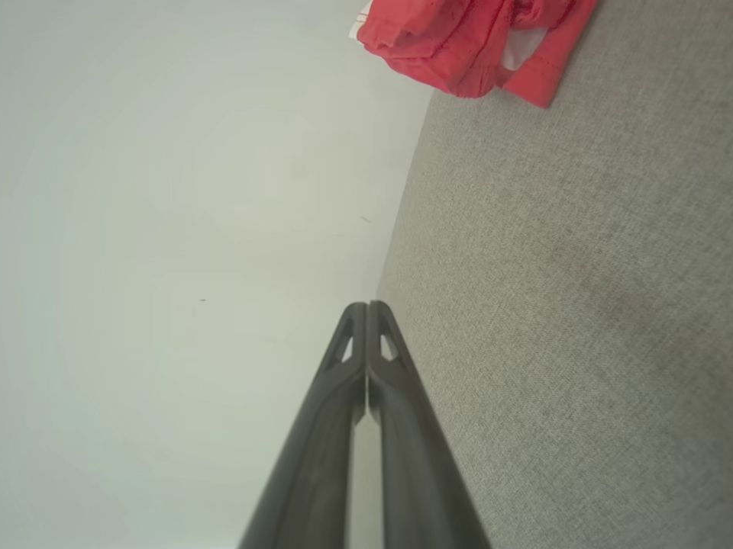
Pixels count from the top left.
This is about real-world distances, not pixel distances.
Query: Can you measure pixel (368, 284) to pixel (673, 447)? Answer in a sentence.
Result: A straight line from pixel (368, 284) to pixel (673, 447) would be 53.9 centimetres long.
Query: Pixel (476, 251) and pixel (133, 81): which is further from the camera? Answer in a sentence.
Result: Comparing pixel (476, 251) with pixel (133, 81), the object at greater depth is pixel (133, 81).
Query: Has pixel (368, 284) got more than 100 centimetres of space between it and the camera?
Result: no
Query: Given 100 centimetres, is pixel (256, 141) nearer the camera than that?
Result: yes
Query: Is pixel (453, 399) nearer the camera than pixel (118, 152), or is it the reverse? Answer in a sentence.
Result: In the comparison between pixel (453, 399) and pixel (118, 152), the closer to the camera is pixel (453, 399).
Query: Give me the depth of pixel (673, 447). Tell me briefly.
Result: The depth at pixel (673, 447) is 11.3 centimetres.
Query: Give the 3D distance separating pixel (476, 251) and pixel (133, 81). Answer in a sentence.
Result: A string stretched from pixel (476, 251) to pixel (133, 81) would measure 49.4 centimetres.
